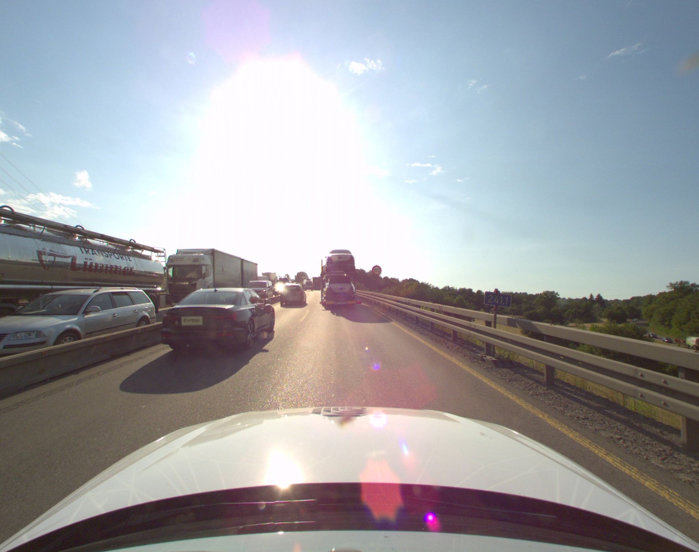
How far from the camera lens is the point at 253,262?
36.0 m

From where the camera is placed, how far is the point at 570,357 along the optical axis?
4374 millimetres

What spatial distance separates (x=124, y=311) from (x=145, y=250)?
28.7 feet

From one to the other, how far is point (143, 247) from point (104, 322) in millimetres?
8615

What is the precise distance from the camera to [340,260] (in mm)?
20132

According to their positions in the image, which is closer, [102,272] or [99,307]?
[99,307]

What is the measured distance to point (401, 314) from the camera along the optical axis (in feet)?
55.6

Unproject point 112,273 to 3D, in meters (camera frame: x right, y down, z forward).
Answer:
(-9.27, -0.11, 12.67)

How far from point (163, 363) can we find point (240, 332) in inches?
60.6

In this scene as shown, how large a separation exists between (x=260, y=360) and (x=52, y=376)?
3393 millimetres

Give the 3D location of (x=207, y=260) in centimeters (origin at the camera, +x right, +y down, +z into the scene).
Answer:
(-950, -105, 2186)

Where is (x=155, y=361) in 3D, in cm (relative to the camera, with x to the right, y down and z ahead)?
(-377, 164, 628)

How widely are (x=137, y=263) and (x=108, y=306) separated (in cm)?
702

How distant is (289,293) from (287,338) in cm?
1453

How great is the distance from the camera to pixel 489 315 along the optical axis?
7.03 m

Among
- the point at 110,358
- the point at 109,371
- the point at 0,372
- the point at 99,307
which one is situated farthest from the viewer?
the point at 99,307

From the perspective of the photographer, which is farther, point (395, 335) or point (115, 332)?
point (395, 335)

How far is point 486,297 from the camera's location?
664 centimetres

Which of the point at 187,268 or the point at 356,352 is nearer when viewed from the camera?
the point at 356,352

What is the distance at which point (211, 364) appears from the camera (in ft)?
20.6

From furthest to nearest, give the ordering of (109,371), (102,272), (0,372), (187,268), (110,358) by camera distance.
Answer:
(187,268) > (102,272) > (110,358) > (109,371) > (0,372)

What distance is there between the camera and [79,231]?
11015mm

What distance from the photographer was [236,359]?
21.6 feet
